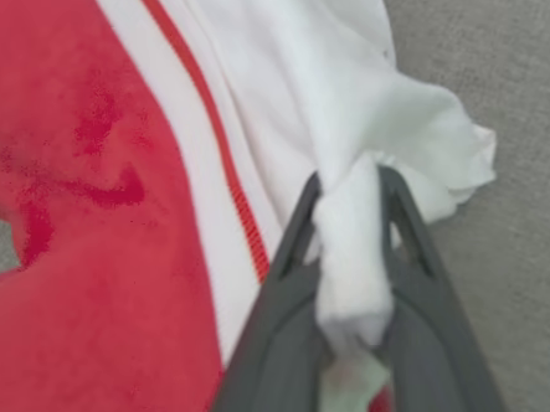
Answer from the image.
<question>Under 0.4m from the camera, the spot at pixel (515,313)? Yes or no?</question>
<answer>Yes</answer>
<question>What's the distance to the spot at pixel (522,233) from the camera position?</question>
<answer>0.184m</answer>
